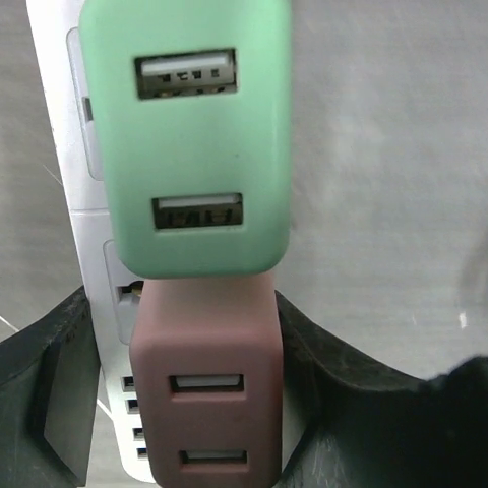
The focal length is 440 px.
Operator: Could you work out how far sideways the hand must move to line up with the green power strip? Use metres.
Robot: 0.003 m right
